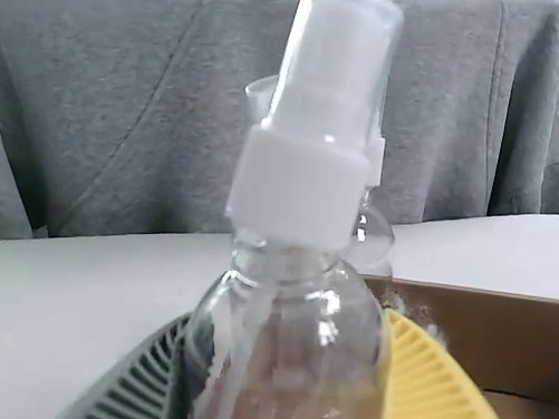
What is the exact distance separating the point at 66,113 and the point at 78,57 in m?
0.042

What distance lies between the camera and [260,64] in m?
0.369

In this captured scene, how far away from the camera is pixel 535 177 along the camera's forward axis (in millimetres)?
460

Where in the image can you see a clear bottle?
(279,340)

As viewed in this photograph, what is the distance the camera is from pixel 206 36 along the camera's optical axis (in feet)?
1.152

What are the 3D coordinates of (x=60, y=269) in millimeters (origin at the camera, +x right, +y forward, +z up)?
(-152, 347, -41)

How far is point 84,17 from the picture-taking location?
33.5 centimetres

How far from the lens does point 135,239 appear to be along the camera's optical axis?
39.7cm

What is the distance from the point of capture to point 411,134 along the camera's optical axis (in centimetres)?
42.5

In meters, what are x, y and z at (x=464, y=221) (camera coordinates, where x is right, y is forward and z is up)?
(0.162, 0.454, -0.010)

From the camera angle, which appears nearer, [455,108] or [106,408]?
[106,408]

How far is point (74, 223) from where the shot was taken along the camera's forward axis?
1.312ft

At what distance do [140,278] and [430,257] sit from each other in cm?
21.4

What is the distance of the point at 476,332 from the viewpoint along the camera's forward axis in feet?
0.833

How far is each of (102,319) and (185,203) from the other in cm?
12.2

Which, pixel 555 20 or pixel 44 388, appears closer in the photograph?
pixel 44 388

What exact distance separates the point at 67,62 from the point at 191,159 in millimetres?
109

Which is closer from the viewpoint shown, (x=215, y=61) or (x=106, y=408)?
(x=106, y=408)
